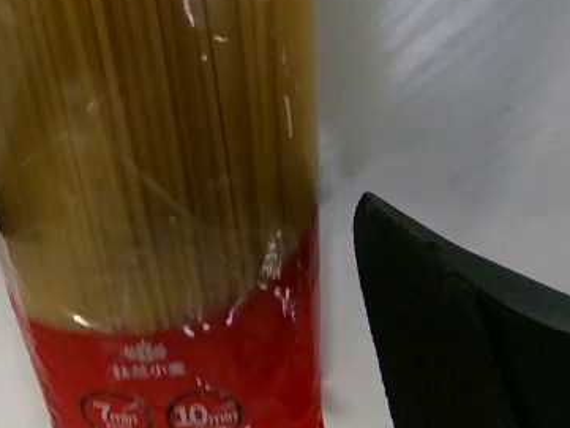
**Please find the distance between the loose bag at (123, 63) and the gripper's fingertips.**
About 4.6 cm straight-line.

